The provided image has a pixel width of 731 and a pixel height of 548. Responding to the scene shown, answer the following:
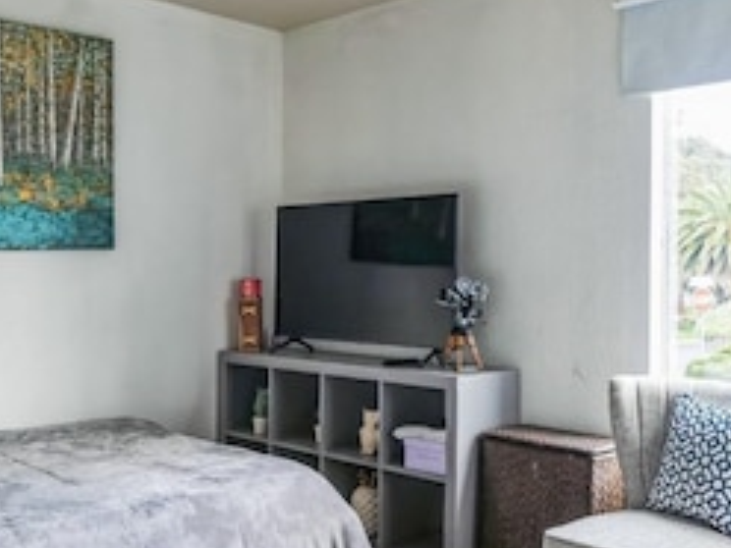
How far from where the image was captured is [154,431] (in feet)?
12.1

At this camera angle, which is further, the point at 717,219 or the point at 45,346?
the point at 45,346

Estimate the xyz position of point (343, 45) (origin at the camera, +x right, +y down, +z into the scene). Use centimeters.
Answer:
(-10, -111, 444)

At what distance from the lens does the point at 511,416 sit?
3.61 meters

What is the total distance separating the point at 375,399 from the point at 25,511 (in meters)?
1.89

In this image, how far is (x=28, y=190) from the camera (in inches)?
149

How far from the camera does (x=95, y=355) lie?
4.04 m

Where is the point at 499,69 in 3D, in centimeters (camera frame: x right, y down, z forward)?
(57, -85, 376)

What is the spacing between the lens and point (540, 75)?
142 inches

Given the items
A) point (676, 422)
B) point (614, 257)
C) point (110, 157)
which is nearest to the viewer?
point (676, 422)

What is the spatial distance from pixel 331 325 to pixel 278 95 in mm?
1343

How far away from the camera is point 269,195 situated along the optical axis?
4697 millimetres

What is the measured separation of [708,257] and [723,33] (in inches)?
30.6

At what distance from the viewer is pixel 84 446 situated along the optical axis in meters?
3.34

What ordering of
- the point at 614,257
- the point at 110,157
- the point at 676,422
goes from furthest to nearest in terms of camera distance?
the point at 110,157
the point at 614,257
the point at 676,422

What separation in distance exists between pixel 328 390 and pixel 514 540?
1.10m

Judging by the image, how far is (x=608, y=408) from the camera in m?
3.19

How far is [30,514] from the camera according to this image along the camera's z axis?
2.43m

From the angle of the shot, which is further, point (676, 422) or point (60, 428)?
point (60, 428)

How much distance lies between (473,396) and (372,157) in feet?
4.54

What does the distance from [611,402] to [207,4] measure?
8.77 ft

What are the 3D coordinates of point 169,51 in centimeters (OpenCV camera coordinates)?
(-92, -104, 430)
